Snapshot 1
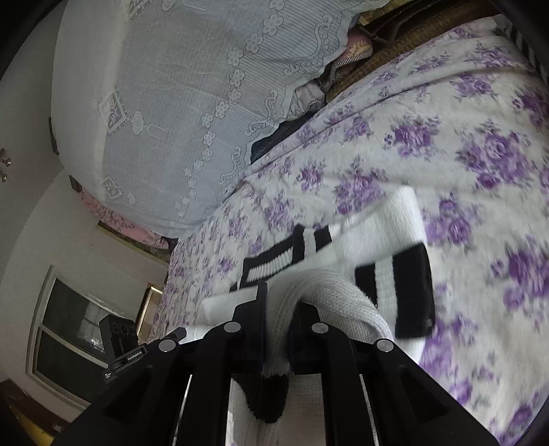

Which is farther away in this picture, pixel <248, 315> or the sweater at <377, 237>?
The sweater at <377, 237>.

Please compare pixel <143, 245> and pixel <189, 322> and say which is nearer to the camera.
Pixel <189, 322>.

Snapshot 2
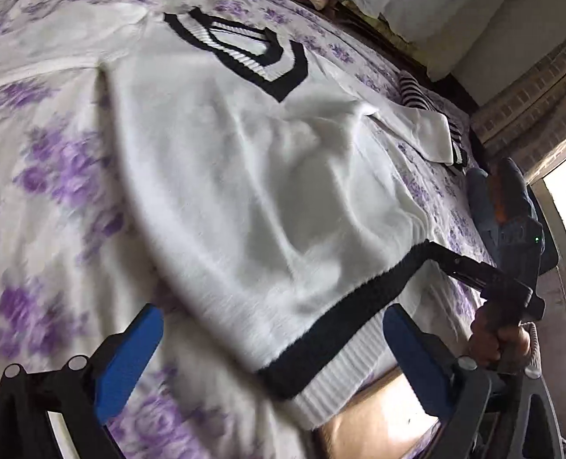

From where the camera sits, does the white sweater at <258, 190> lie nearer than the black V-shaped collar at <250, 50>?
Yes.

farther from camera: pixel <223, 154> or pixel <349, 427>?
Pixel <223, 154>.

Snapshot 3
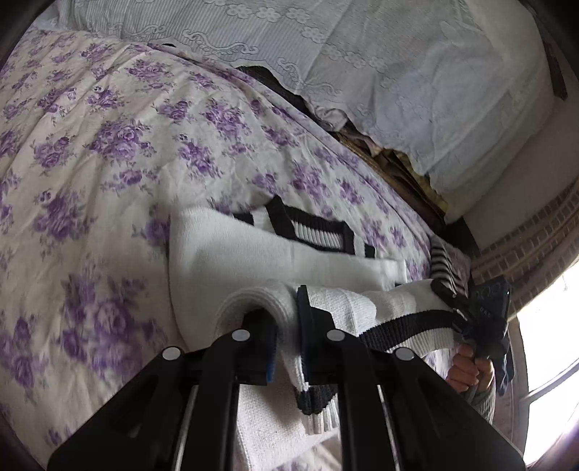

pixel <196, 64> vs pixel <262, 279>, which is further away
Pixel <196, 64>.

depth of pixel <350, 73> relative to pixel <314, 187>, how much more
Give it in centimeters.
Roughly 7 cm.

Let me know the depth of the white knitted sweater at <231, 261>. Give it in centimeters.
Roughly 17 cm.

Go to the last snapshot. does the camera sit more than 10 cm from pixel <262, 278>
Yes.

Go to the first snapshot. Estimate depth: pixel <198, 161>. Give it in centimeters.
Roughly 65 cm.

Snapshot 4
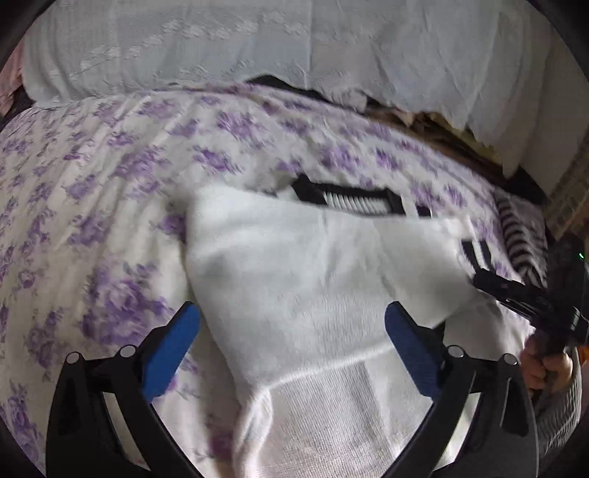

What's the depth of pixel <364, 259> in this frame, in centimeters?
Roughly 19 cm.

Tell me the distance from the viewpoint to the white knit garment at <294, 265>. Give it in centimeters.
Roughly 16 cm.

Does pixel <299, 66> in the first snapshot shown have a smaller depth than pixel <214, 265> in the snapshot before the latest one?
No.

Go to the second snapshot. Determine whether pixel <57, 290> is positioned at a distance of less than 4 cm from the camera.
No.

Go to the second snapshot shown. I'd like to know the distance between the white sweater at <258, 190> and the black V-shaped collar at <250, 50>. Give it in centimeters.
Roughly 24 cm.

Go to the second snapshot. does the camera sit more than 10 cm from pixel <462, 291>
Yes.

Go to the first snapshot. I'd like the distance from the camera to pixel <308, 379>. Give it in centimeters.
Roughly 10 cm.

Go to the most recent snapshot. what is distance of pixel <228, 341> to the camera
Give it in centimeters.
Roughly 12 cm.

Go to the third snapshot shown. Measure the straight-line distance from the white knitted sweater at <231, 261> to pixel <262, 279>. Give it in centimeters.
Roughly 3 cm.

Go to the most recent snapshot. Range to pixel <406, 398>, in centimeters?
Roughly 12 cm.

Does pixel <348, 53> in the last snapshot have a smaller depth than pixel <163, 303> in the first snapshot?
Yes.

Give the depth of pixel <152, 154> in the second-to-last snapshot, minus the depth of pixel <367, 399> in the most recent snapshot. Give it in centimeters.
6 cm.

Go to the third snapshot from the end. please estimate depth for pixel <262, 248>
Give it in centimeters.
Roughly 17 cm.

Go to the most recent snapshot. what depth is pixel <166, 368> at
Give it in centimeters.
Roughly 7 cm.

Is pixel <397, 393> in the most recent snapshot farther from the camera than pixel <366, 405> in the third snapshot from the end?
No.

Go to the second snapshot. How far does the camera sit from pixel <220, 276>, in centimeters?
Roughly 15 cm.

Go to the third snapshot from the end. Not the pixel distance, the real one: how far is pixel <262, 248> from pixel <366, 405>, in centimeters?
Roughly 13 cm.

